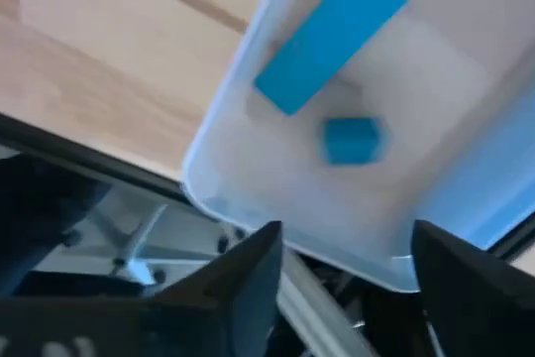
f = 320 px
[request] how much up/down does the arm need to go, in the gripper frame, to face the blue bar at x=328, y=50 straight on
[reply] 2.3 inches up
[request] In camera terms, does the TCP go up or down to point at the blue cube at x=351, y=139?
[reply] Up
[request] How far do I need to slide sideways to line up with the blue bar at x=328, y=50?
[reply] 0.2 inches to the left
[request] What's the depth to the blue bar at x=328, y=50?
[reply] 5.0 inches
